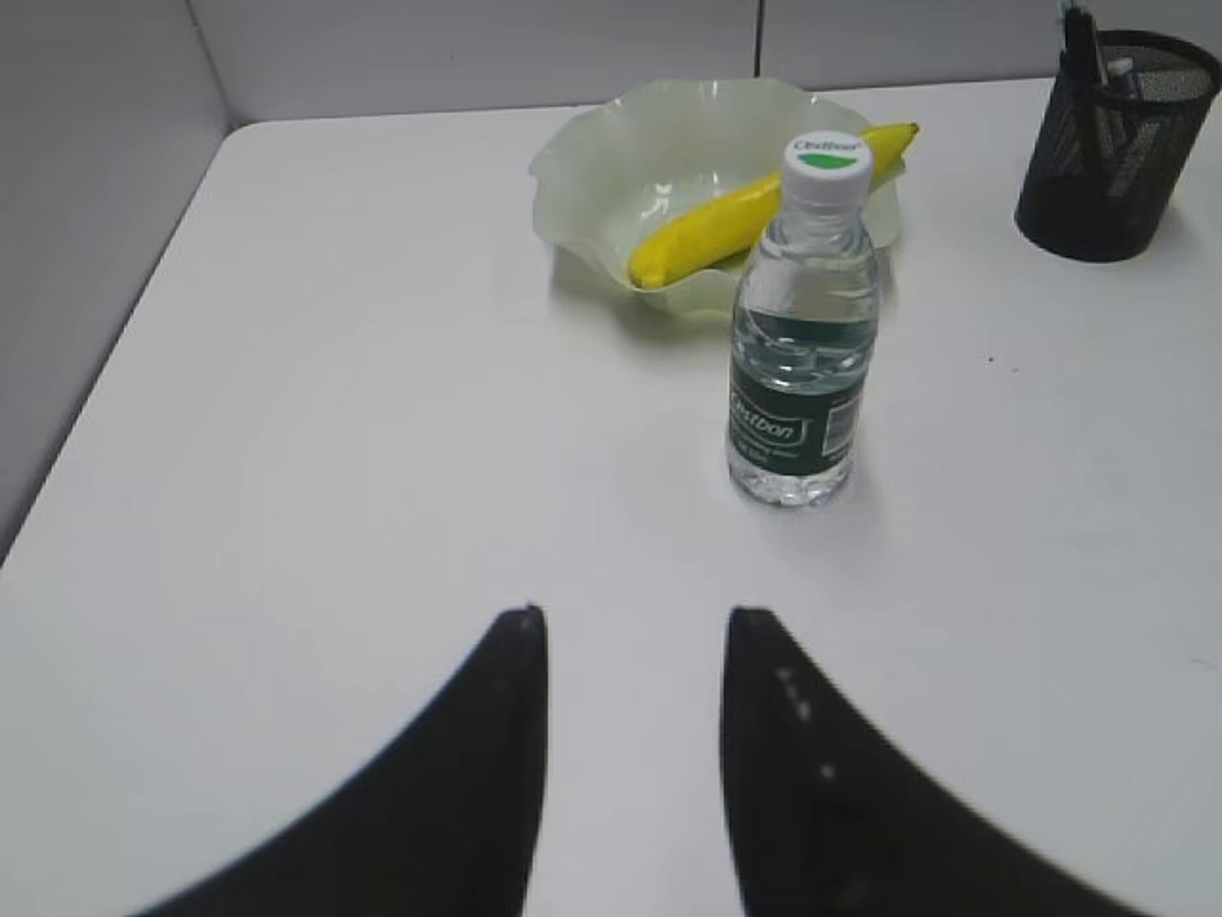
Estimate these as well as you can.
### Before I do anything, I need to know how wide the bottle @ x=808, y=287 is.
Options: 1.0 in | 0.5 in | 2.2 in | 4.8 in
2.2 in

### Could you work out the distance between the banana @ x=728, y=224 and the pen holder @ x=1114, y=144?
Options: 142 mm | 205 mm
205 mm

